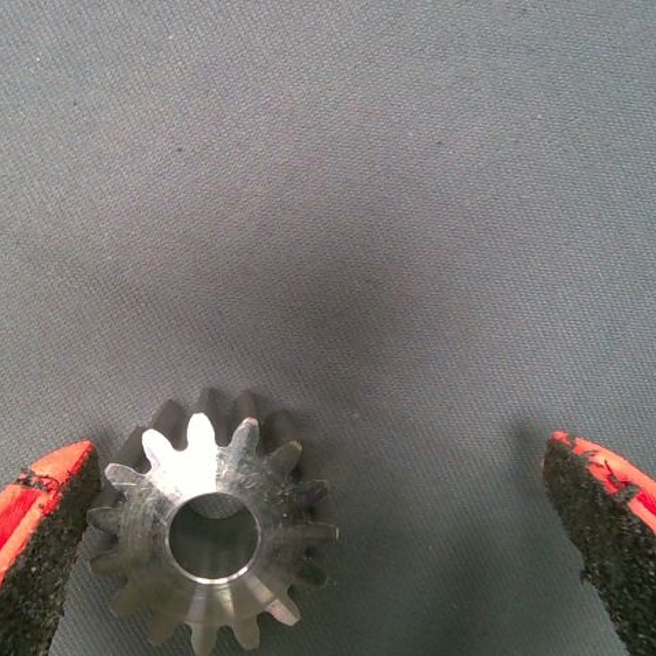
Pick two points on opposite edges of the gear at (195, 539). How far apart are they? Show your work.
Actual span ~ 3.7 cm
Edge pixels: (96, 572), (316, 501)
Apparent span = sqrt((316 - 96)**2 + (572 - 501)**2) = 231 px
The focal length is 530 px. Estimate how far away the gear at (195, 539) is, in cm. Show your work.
Depth = focal length * actual span / apparent span = 530 * 3.7 / 231 = 8.5 cm
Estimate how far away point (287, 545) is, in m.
0.085
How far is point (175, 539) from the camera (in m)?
0.086
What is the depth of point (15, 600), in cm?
6.9
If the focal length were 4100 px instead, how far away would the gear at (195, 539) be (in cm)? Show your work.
Depth = focal length * actual span / apparent span = 4100 * 3.7 / 231 = 65.7 cm
